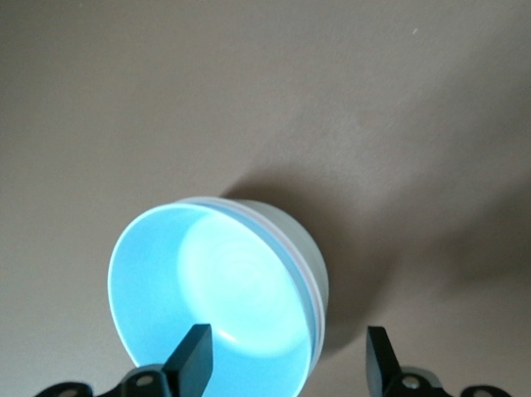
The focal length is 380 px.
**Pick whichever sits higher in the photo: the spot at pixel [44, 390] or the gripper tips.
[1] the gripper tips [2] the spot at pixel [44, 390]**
1

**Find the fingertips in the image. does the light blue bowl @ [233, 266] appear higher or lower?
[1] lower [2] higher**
2

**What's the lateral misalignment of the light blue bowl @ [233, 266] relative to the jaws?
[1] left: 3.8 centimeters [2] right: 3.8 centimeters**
1

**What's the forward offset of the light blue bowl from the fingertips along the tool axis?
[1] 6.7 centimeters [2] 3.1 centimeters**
1

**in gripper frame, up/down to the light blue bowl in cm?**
Up: 1.5 centimeters.

